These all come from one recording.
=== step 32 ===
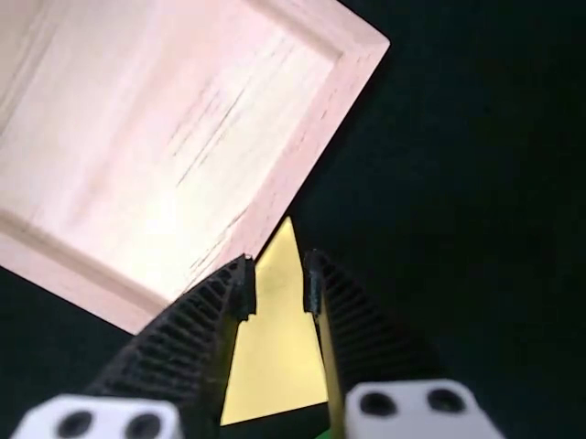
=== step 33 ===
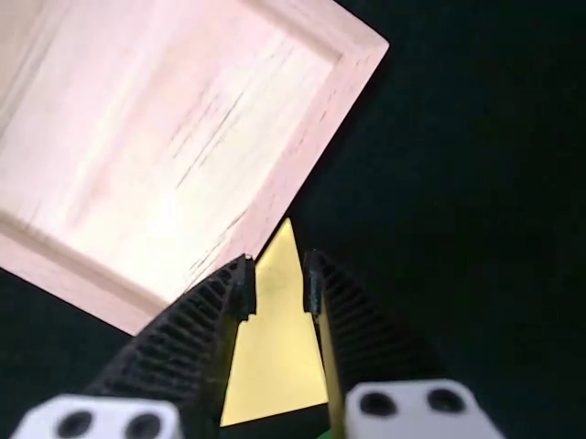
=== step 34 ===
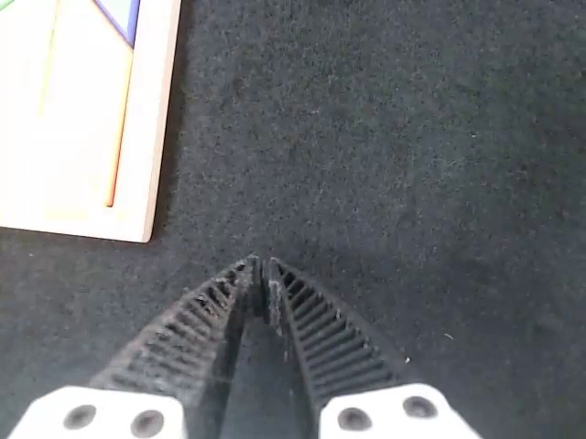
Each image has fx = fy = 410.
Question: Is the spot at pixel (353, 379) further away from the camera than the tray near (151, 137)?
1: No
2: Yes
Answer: 1

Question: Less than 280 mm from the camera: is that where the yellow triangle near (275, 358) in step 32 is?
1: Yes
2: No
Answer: 1

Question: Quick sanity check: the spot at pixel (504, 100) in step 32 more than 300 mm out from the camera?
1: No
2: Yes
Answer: 1

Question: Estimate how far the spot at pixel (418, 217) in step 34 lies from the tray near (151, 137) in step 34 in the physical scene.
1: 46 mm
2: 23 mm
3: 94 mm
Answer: 3

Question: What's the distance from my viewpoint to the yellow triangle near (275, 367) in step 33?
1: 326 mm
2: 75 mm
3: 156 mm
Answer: 3

